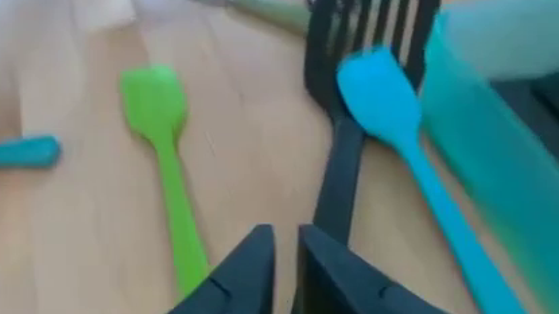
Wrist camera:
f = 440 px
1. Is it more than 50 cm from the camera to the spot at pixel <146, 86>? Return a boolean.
false
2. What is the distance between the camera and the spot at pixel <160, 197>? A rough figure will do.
24 cm
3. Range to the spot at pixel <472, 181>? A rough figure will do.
25 cm
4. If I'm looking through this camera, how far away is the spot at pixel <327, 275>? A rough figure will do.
8 cm
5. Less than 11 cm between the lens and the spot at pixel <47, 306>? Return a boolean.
false
